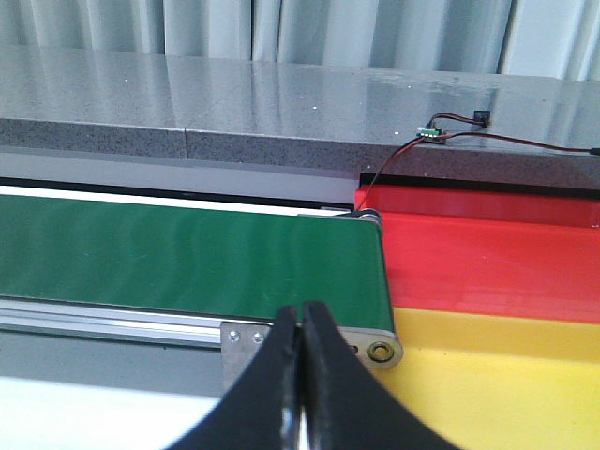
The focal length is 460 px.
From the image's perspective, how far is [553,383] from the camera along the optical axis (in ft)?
1.118

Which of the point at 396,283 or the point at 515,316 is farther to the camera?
the point at 396,283

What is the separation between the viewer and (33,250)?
354 millimetres

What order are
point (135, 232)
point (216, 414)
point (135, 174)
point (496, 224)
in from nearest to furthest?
1. point (216, 414)
2. point (135, 232)
3. point (496, 224)
4. point (135, 174)

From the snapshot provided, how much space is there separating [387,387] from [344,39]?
968 millimetres

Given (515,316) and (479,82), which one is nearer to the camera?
(515,316)

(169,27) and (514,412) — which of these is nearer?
(514,412)

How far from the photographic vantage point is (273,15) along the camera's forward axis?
3.586 feet

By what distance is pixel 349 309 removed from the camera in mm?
304

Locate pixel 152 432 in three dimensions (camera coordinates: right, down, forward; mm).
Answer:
(-91, 138, 295)

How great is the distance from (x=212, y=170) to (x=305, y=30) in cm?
67.2

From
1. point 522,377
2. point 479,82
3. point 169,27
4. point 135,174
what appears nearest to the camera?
point 522,377

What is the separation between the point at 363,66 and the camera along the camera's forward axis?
113.9 cm

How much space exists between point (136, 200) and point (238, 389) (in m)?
0.567

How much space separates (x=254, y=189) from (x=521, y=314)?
35.3 cm

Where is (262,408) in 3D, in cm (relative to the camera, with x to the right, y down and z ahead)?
(-0.5, 2.9, 7.1)

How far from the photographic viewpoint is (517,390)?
334 mm

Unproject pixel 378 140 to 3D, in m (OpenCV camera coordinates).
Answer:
(0.099, -0.090, 0.563)

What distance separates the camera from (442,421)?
309 mm

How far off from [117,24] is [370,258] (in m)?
1.086

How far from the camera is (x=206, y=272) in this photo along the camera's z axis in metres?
0.336

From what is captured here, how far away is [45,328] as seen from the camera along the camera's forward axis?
305 mm

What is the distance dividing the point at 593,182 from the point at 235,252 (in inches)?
16.96
